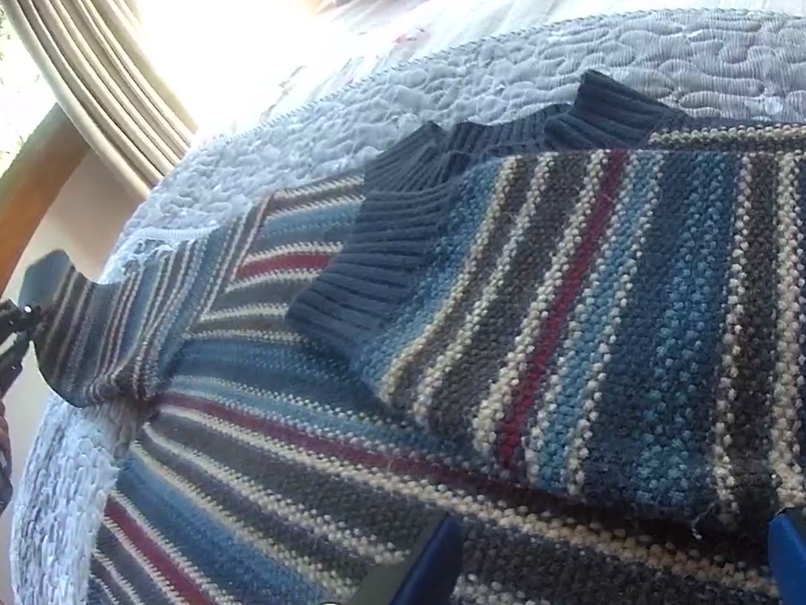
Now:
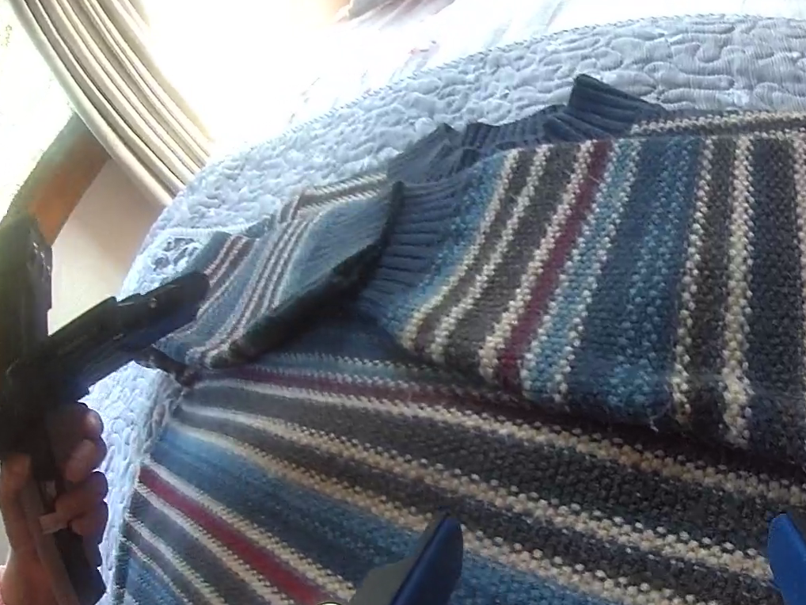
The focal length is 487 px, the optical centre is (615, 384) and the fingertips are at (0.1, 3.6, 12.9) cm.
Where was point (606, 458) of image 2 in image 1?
[631, 561]
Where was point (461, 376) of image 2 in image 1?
[451, 445]
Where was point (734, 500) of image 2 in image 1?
out of view
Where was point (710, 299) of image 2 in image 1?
[756, 364]
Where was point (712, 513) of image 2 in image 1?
out of view
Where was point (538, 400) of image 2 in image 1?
[548, 489]
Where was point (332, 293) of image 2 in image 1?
[298, 321]
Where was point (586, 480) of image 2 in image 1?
[608, 587]
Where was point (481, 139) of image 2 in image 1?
[472, 142]
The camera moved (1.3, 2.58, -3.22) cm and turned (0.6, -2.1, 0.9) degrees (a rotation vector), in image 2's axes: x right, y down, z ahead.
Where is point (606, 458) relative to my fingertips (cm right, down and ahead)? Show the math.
Same point in image 1: (631, 561)
Lens distortion: small
Corrected for the turn = (631, 561) rotated by (-0.6, 2.1, -0.9) degrees = (652, 567)
Disparity in y = 567 - 458 = 109 px
Pixels from centre = 567 - 384 = 183 px
Depth = (focal length * move down - pixels from centre * move ahead) / disparity = (487 * 2.58 - 183 * (-3.22)) / 109 = (1256.46 - (-589.26)) / 109 = 1845.72 / 109 = 16.9 cm
Right of the camera = (x - centre x) * depth / focal length = (606 - 615) * 16.9 / 487 = -0.3 cm
Down from the camera = (y - centre y) * depth / focal length = (458 - 384) * 16.9 / 487 = 2.6 cm
Offset = (right, down, depth) - fingertips = (-0.3, 2.6, 16.9) - (0.1, 3.6, 12.9) = (-0.4, -1.0, 4.0) cm
If I closed now, would that point be between the fingertips? no
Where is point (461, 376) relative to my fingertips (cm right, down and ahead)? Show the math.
Same point in image 1: (451, 445)
Lens distortion: small
Corrected for the turn = (451, 445) rotated by (-0.6, 2.1, -0.9) degrees = (471, 452)
Disparity in y = 452 - 376 = 76 px
Pixels from centre = 452 - 384 = 68 px
Depth = (focal length * move down - pixels from centre * move ahead) / disparity = (487 * 2.58 - 68 * (-3.22)) / 76 = (1256.46 - (-218.96)) / 76 = 1475.42 / 76 = 19.4 cm
Right of the camera ~ -6.4 cm
Down from the camera ~ -0.3 cm
Offset = (right, down, depth) - fingertips = (-6.4, -0.3, 19.4) - (0.1, 3.6, 12.9) = (-6.5, -3.9, 6.5) cm
If I closed now, would that point be between the fingertips? no
